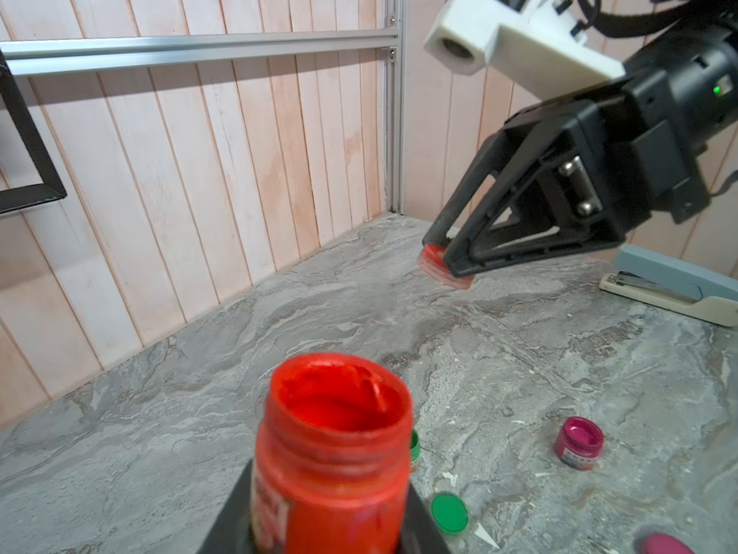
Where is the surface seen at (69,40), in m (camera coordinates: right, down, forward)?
(-0.353, -0.261, 0.351)

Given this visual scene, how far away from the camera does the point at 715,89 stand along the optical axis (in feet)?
0.533

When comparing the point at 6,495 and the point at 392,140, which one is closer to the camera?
the point at 6,495

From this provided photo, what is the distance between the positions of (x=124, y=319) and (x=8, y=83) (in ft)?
1.044

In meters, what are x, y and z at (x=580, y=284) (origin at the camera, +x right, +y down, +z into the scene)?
(0.325, 0.011, 0.587)

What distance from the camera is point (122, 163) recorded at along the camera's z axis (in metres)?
0.420

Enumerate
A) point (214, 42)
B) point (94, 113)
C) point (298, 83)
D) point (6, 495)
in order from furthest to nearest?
1. point (298, 83)
2. point (214, 42)
3. point (94, 113)
4. point (6, 495)

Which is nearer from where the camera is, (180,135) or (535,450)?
(535,450)

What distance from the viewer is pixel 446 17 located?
16.6 centimetres

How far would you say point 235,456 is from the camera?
0.346m

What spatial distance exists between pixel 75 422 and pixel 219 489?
0.229m

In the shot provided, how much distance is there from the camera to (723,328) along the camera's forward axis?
499 millimetres

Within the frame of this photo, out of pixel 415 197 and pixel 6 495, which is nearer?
pixel 6 495

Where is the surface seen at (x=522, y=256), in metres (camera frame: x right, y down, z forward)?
(0.078, -0.010, 0.192)

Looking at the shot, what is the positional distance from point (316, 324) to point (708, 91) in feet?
1.465

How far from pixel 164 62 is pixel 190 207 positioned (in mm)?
188

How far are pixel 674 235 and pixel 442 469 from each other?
1.897 feet

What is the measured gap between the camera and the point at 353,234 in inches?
30.57

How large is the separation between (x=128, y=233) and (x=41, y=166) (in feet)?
0.556

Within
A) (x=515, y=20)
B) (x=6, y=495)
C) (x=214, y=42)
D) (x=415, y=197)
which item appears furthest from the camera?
(x=415, y=197)

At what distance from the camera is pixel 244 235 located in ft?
1.956

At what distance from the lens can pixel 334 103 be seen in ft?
2.251

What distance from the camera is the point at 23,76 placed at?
1.016 ft
